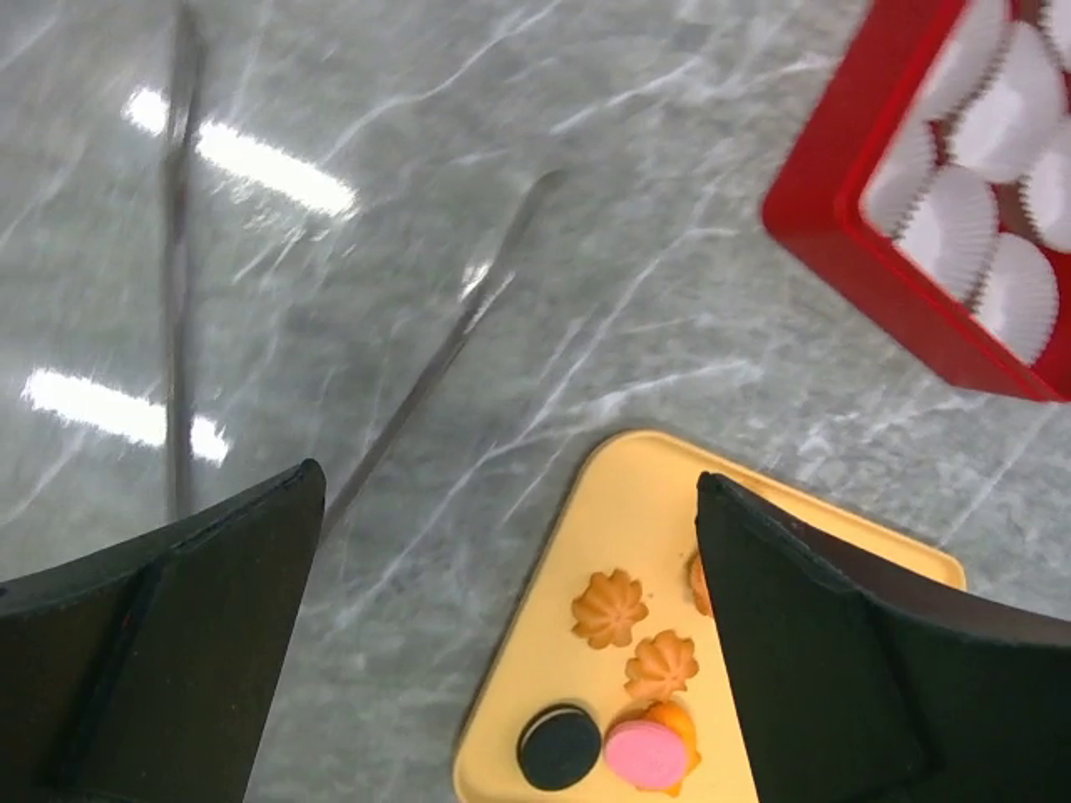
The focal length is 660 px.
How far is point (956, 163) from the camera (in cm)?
33.9
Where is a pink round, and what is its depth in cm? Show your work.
Position in the image: (645, 751)
Endpoints: (604, 756), (686, 756)
Size in pixels = 686 - 604 = 82 px
Real size ≈ 4.5 cm
Depth = focal length * real size / size in pixels = 660 * 4.5 / 82 = 36.2 cm
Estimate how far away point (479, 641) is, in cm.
33.1
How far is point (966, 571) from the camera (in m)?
0.451
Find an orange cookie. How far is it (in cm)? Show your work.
Position in the image: (608, 609)
Endpoints: (588, 640), (631, 581)
Size in pixels = sqrt((631 - 588)^2 + (640 - 581)^2) = 73 px
Real size ≈ 3.9 cm
Depth = focal length * real size / size in pixels = 660 * 3.9 / 73 = 35.3 cm
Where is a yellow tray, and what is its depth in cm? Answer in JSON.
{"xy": [626, 519], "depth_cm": 34.1}
